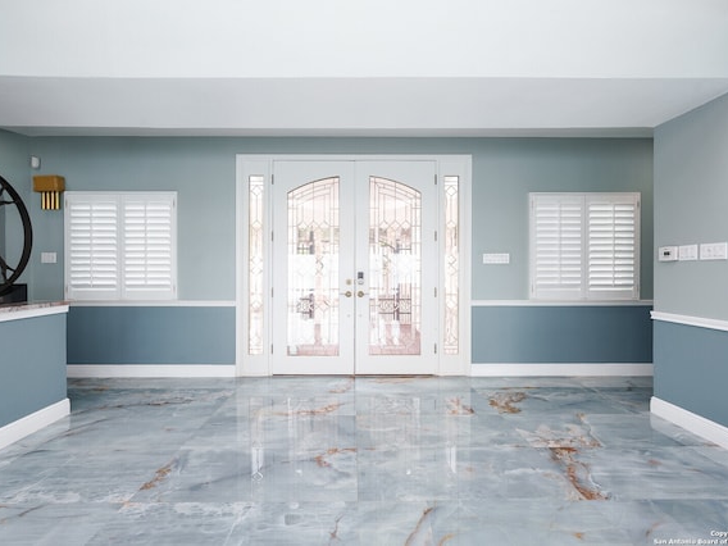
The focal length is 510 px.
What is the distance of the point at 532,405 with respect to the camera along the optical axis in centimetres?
433

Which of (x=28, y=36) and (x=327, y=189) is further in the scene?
(x=327, y=189)

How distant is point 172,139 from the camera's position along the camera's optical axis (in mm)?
5341

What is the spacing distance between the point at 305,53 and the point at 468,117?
1.40m

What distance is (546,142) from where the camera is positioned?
17.8ft

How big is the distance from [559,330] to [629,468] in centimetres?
258

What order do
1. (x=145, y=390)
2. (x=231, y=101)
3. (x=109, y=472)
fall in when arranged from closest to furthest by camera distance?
(x=109, y=472) → (x=231, y=101) → (x=145, y=390)

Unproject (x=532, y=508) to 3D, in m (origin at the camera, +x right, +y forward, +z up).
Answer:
(0.81, 2.49, -1.13)

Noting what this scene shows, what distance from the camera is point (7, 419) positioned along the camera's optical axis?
336cm

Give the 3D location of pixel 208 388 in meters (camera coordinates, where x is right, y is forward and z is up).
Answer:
(-1.48, 4.86, -1.10)

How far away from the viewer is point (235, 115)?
3.89 m

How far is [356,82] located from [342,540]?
2608mm

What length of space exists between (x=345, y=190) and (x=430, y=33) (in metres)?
2.39

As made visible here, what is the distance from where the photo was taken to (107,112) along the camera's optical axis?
147 inches

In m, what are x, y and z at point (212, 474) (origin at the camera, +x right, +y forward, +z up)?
(-0.85, 2.86, -1.13)

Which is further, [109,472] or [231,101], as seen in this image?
[231,101]

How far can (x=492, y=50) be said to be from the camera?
3.16 meters

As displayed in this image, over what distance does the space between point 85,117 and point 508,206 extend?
397 centimetres

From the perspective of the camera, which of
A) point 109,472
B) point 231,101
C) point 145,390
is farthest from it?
point 145,390

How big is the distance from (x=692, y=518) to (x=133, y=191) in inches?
207

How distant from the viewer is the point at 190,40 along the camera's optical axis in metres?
3.13

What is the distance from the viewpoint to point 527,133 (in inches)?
206

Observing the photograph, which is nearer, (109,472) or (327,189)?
(109,472)
